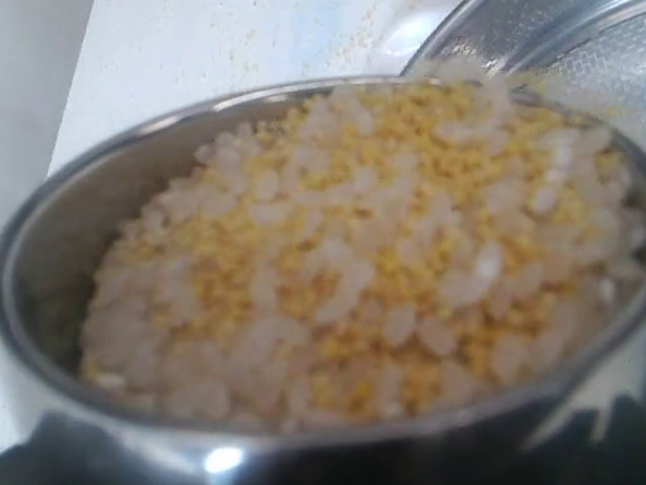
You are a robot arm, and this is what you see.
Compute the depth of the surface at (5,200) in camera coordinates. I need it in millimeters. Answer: About 540 millimeters
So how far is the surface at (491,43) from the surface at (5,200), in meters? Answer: About 0.45 meters
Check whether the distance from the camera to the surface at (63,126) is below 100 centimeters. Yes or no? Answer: Yes
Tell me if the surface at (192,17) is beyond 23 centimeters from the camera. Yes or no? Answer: Yes
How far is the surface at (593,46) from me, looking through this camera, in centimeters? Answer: About 24 centimeters
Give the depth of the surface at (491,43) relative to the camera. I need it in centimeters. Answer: About 24 centimeters
